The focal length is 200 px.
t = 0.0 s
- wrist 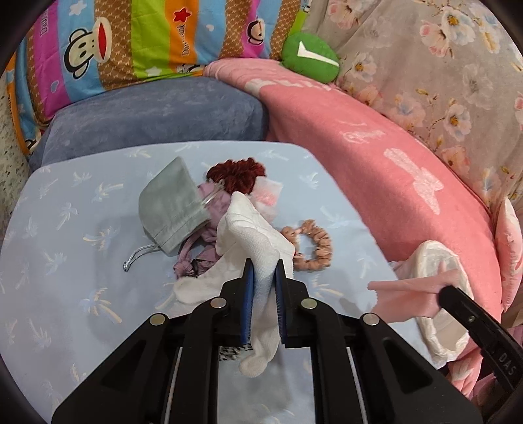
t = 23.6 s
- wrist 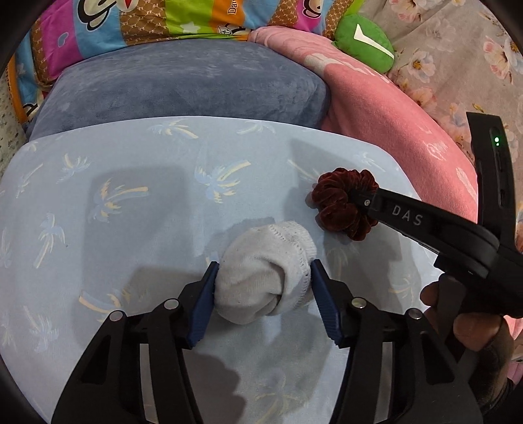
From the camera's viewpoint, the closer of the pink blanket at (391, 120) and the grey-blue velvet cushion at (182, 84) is the grey-blue velvet cushion.
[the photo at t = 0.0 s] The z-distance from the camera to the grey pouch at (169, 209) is 7.5 inches.
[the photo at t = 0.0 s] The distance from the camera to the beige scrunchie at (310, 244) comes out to 10.3 inches.
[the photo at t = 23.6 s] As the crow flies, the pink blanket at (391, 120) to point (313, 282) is 16.8 inches.
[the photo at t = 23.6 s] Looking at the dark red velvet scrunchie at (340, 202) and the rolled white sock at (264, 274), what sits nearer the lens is the rolled white sock.
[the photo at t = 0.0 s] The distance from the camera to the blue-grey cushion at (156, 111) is 16.8 inches.
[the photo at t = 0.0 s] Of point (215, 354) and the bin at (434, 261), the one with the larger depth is the bin at (434, 261).
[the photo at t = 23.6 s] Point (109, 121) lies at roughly 8.0 inches from the camera.
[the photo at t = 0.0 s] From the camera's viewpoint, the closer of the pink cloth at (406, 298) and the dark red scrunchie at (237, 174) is the pink cloth.
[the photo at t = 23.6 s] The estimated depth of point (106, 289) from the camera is 3.7 inches.
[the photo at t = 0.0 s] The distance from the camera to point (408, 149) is 22.5 inches.
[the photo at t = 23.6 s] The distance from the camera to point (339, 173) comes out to 6.7 inches.
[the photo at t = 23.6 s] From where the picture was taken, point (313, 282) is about 4.1 inches away.
